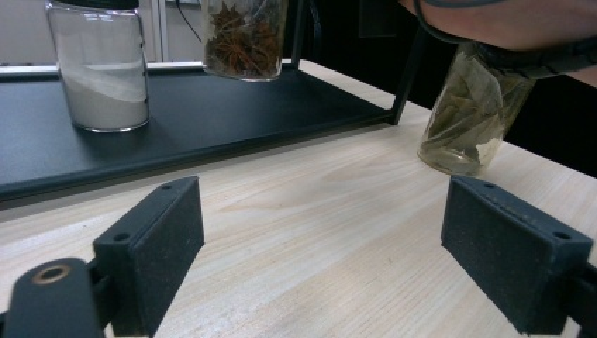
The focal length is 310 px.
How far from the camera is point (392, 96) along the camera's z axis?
0.47m

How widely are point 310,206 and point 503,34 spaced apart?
0.14 m

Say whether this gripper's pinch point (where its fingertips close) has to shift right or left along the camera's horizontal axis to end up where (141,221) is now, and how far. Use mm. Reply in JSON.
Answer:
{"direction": "left", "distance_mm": 45}

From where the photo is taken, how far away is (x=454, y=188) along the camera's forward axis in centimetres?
9.3

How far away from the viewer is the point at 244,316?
0.14 metres

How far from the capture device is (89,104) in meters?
0.22

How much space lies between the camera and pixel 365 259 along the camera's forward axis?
0.17m

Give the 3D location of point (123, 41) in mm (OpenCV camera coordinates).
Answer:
(-122, -89, 211)

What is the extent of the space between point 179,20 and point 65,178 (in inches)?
60.39

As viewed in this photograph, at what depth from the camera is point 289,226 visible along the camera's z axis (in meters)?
0.19

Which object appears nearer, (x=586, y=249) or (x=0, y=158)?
(x=586, y=249)

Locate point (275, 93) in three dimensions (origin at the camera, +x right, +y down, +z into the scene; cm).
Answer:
(-2.8, -9.2, 37.2)

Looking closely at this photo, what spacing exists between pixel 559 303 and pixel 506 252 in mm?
13

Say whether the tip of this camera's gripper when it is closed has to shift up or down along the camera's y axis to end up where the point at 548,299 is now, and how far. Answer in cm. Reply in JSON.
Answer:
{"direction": "down", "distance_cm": 2.0}

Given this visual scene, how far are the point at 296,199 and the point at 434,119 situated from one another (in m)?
0.16

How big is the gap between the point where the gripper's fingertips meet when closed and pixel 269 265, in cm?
7.0

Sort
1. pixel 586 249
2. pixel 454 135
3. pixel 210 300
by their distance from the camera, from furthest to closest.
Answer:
pixel 454 135
pixel 210 300
pixel 586 249

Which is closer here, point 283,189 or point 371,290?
point 371,290

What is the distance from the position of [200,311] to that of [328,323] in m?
0.06

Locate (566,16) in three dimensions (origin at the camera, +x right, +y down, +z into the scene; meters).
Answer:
(0.113, -0.064, 0.128)

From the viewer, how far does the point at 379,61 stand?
1.09 metres

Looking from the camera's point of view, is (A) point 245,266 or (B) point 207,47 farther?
(B) point 207,47

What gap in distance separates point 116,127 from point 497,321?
10.84 inches

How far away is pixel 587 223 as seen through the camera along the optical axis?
248 mm

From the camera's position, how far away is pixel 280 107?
1.103ft

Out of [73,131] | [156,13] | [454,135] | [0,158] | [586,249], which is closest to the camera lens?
[586,249]

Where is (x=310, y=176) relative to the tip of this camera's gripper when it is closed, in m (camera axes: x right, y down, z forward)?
(0.000, -0.001, 0.127)
